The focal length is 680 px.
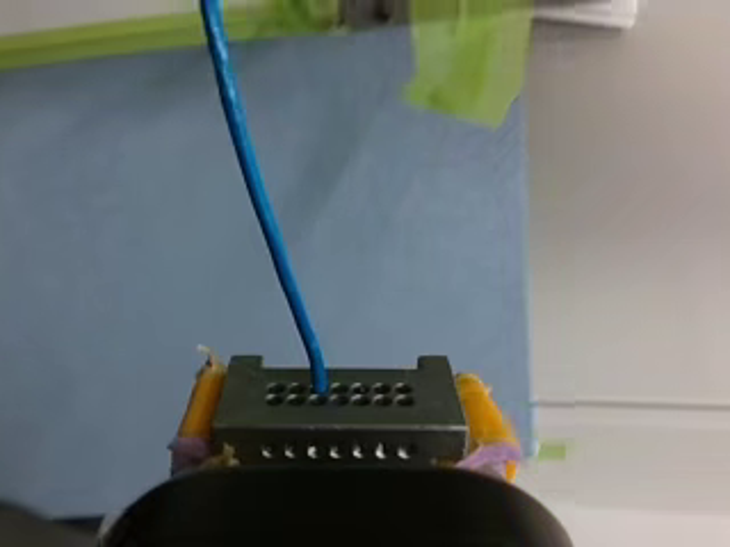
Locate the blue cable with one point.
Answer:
(261, 217)

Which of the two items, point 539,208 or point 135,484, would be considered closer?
point 539,208

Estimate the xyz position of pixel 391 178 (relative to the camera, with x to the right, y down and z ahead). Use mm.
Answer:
(23, -85, 621)

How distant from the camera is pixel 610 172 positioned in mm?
664

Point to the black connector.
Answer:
(341,441)

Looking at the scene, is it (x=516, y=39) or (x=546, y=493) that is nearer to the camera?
(x=516, y=39)

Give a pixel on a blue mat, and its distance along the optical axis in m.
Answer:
[76, 229], 0.642 m

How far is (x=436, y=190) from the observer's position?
627 mm

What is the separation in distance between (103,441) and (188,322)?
189 millimetres

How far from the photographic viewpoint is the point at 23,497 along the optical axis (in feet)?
2.58

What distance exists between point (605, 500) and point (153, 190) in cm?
63.4

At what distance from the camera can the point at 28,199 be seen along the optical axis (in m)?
0.63

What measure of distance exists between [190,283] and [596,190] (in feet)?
1.32

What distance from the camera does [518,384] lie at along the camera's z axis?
28.40 inches

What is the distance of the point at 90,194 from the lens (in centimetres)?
62.6

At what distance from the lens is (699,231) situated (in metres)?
0.69

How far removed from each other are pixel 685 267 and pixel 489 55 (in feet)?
1.28

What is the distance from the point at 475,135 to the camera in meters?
0.60

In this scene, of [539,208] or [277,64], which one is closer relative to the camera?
[277,64]

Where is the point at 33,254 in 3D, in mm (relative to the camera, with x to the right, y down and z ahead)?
(-322, -19, 654)
